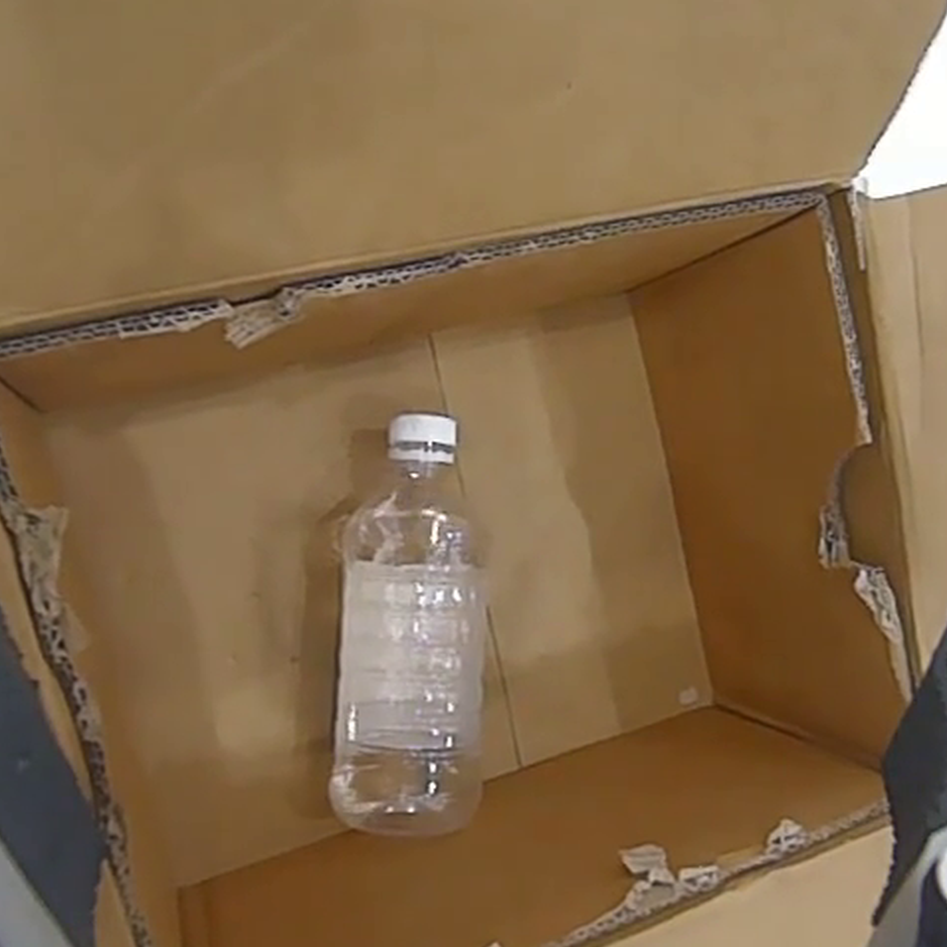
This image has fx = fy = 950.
Prompt: For my lab report, what is the width of the bottle (cm)? No need to be exact.
Response: 6 cm

Prompt: What's the real length of the bottle, longest dimension (cm)? No need to be exact.
Response: 18 cm

